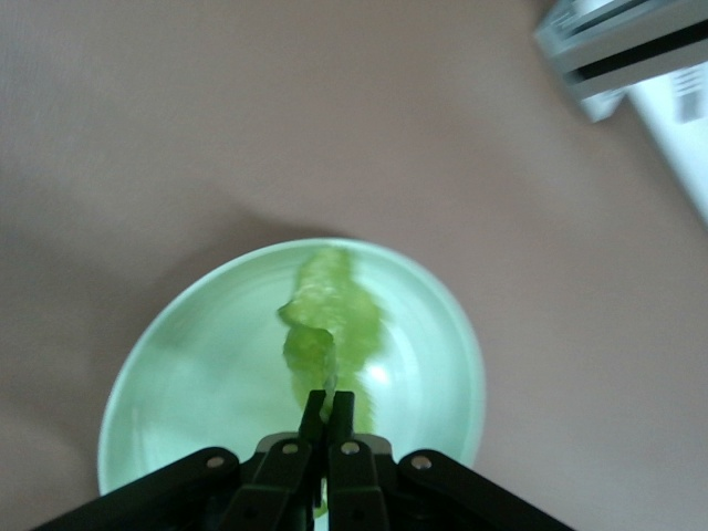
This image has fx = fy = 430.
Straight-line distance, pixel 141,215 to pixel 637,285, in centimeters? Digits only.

34.7

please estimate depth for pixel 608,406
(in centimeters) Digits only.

33.4

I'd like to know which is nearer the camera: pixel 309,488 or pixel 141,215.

pixel 309,488

